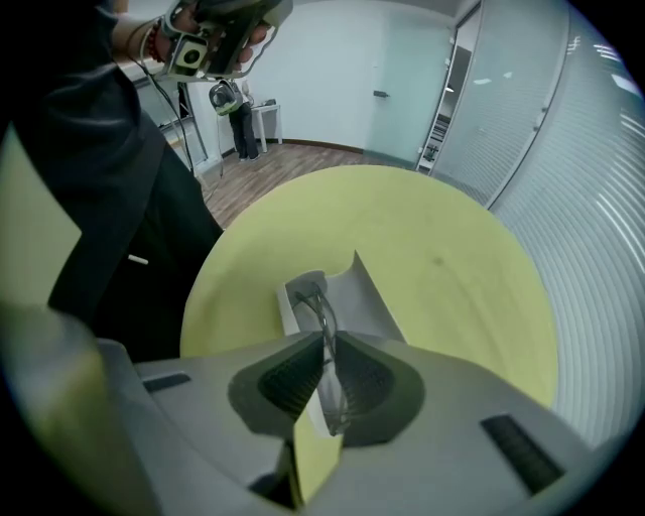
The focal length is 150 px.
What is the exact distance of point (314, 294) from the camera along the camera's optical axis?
18.0 cm

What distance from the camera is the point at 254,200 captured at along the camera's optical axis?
1350mm

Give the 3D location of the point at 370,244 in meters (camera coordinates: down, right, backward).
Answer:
(-0.018, 0.073, -0.234)

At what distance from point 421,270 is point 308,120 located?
108.37 inches

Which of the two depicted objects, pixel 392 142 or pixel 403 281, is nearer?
pixel 403 281

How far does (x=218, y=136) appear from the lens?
64.38 inches

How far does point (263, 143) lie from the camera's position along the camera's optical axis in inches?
80.30

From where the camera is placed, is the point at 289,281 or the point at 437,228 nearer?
the point at 289,281

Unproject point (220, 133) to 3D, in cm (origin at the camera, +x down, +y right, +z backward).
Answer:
(-193.9, -165.1, -174.3)

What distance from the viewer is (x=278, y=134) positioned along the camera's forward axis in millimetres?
2155

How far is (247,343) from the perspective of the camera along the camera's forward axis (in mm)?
146

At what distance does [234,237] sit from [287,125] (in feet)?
9.23

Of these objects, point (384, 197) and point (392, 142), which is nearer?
point (384, 197)

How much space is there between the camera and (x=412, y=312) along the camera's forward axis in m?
0.17

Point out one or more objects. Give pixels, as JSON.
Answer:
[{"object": "case", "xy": [348, 292]}, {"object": "thin wire-framed glasses", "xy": [319, 311]}]

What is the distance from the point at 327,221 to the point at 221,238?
0.19 m

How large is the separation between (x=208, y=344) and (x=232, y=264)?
11.2cm

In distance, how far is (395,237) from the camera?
9.66 inches
